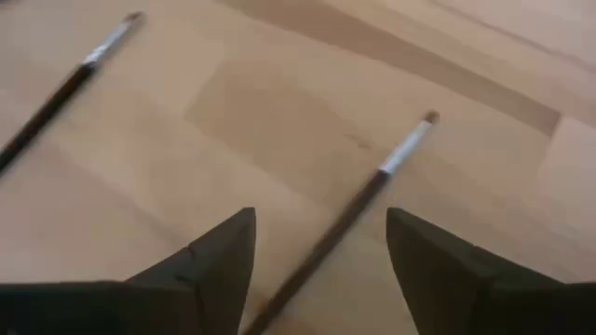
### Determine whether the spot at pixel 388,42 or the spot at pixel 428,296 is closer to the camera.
spot at pixel 428,296

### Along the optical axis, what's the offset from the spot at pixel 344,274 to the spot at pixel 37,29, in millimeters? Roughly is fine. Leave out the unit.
53

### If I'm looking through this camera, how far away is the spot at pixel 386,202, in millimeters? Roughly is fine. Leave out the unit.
134

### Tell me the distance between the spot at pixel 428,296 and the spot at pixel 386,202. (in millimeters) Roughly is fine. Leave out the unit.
59

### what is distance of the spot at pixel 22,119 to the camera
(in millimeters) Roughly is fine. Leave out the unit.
166

